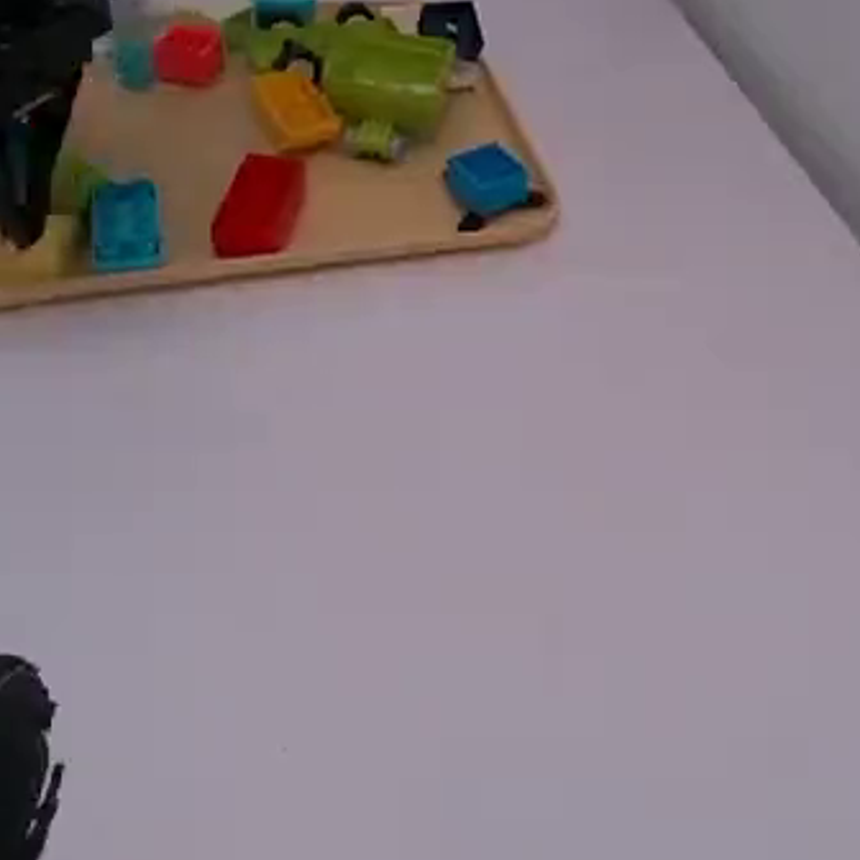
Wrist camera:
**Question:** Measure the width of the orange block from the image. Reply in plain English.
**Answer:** Something like 39 mm.

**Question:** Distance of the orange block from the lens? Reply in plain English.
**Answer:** About 570 mm.

